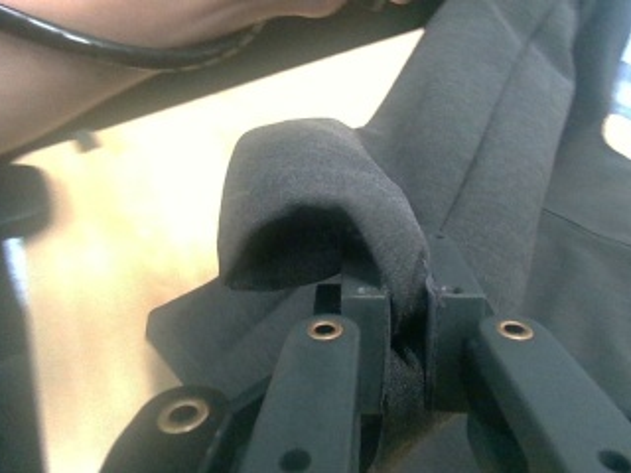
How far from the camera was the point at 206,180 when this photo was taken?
0.437 m

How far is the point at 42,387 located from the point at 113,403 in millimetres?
54

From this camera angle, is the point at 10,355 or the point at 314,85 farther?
the point at 314,85

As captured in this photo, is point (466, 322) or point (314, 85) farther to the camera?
point (314, 85)

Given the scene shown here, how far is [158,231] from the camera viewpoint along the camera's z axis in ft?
1.288

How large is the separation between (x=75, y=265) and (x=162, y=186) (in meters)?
0.107

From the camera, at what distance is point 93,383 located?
301mm

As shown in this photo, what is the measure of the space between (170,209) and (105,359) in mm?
149

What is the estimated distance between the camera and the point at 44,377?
308 millimetres

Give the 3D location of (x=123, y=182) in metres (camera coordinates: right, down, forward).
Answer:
(-0.190, -0.054, 0.446)

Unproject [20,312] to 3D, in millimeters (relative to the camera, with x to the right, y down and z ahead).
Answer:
(-224, 58, 347)

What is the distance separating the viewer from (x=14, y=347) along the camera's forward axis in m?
0.326

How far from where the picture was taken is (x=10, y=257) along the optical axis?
38.7 cm

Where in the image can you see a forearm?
[85, 79]

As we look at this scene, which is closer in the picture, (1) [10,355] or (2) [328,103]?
(1) [10,355]

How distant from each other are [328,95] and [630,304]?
1.275 feet

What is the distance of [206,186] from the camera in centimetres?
43.0

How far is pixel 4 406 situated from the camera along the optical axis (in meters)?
0.297
